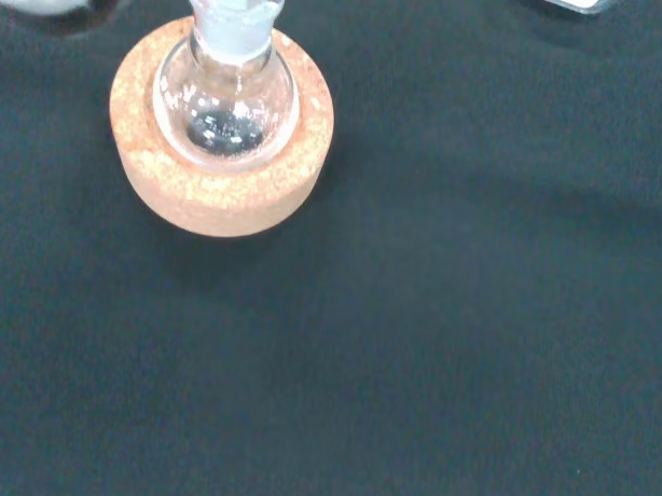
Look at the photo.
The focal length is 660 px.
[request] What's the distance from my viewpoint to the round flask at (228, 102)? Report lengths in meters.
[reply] 0.214 meters.
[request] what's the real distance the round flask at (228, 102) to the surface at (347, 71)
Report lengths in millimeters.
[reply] 85 millimeters.
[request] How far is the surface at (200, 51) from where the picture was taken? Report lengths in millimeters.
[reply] 194 millimeters.
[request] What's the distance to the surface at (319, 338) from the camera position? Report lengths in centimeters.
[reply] 24.6 centimeters.
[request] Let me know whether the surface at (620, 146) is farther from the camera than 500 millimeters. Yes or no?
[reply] No.
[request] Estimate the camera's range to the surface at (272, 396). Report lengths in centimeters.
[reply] 23.6 centimeters.
